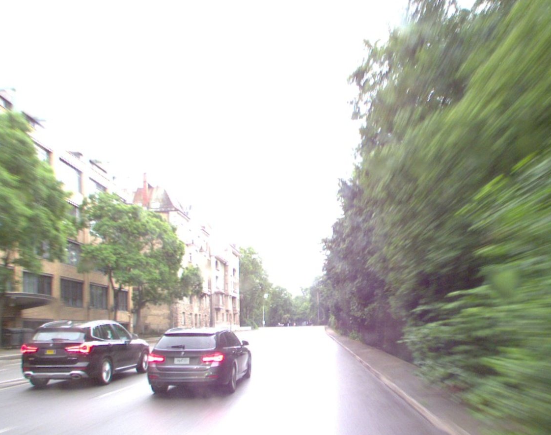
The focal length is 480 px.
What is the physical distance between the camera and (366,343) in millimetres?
25714

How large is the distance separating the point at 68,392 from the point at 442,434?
828 cm

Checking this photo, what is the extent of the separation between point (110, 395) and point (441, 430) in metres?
7.26

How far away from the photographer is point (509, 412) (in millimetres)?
3863

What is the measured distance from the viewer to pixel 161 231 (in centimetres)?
5120

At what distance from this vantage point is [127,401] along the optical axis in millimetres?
8997

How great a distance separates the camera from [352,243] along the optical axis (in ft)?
67.1

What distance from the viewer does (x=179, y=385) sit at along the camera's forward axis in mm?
8593

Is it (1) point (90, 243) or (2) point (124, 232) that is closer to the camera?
(1) point (90, 243)

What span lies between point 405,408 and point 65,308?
47317 mm

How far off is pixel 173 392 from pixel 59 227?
29064mm

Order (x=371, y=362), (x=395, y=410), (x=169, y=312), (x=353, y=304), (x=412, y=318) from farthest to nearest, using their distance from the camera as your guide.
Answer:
(x=169, y=312), (x=353, y=304), (x=371, y=362), (x=412, y=318), (x=395, y=410)

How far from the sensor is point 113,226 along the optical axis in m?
47.5

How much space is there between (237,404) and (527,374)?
586cm

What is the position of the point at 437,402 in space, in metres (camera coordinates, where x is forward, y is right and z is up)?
(7.35, 2.72, -3.00)

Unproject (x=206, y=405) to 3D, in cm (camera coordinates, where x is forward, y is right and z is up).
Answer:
(851, -130, -345)

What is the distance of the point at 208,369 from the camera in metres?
8.79

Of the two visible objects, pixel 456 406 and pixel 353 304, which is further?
pixel 353 304

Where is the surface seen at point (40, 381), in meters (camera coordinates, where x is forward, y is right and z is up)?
(10.38, -5.18, -3.58)

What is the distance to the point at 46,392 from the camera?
1053 centimetres

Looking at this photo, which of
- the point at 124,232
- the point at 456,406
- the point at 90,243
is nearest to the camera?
the point at 456,406

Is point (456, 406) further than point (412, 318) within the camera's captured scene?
No

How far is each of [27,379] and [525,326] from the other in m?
10.4
